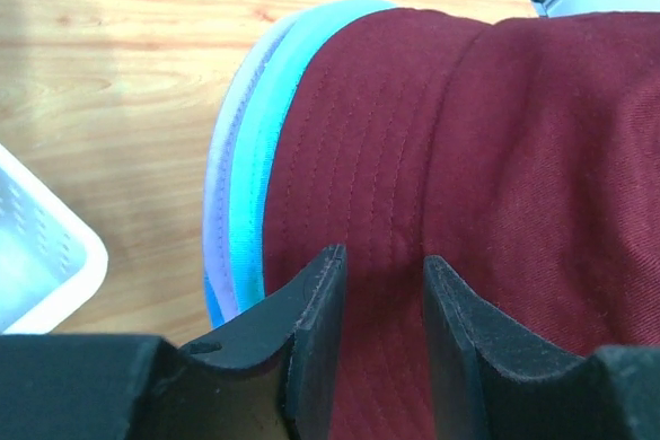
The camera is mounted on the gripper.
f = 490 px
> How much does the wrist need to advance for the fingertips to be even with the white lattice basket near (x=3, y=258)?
about 0.058 m
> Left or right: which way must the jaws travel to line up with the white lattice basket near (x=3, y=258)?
left
